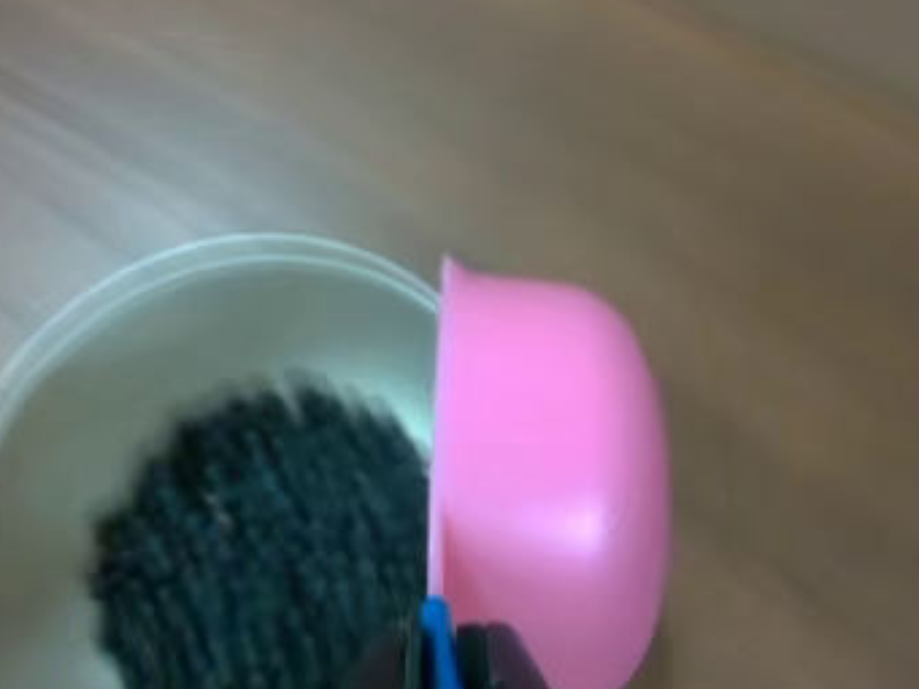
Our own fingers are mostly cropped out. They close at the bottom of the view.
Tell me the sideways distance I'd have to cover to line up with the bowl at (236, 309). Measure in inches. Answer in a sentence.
The horizontal offset in the image from the tool tip to the bowl at (236, 309) is 2.9 in to the left.
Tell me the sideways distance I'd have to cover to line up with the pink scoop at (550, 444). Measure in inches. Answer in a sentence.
The horizontal offset in the image from the tool tip to the pink scoop at (550, 444) is 0.6 in to the right.
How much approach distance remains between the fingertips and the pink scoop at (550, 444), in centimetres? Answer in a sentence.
Measured along the approach axis, the fingertips are short of the pink scoop at (550, 444) by 3.3 cm.
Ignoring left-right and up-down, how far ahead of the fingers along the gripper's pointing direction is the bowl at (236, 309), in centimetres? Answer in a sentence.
Looking down the gripper's axis, the fingertips are behind the bowl at (236, 309) by 20.9 cm.
